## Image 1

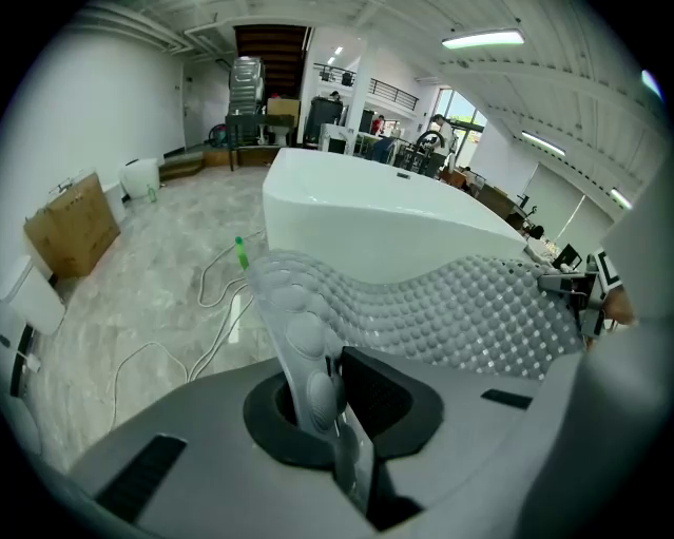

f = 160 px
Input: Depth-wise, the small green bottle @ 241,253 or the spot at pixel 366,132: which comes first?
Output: small green bottle @ 241,253
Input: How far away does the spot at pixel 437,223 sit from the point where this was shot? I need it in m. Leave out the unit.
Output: 0.34
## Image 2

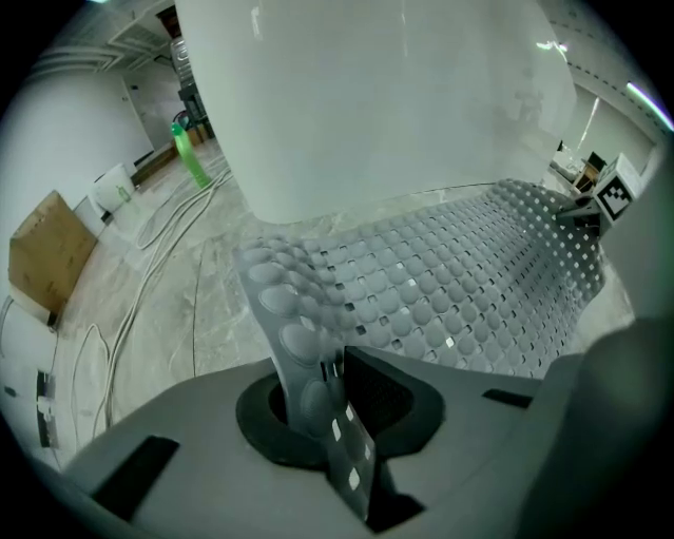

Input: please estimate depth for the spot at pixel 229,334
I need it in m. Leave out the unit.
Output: 0.16
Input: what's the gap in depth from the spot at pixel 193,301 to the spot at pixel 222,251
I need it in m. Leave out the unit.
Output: 0.05
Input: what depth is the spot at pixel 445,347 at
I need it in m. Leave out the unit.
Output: 0.14
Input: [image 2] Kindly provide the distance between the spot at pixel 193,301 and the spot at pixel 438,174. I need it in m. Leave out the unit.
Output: 0.49
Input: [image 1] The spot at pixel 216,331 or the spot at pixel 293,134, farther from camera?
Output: spot at pixel 293,134
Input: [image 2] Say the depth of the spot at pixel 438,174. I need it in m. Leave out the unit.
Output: 0.27
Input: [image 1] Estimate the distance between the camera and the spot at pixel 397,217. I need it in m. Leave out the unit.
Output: 0.31
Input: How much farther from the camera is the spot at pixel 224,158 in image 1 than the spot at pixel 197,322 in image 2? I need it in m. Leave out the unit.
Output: 1.97
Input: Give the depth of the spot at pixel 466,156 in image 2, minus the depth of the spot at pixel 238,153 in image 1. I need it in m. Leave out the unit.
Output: -1.86
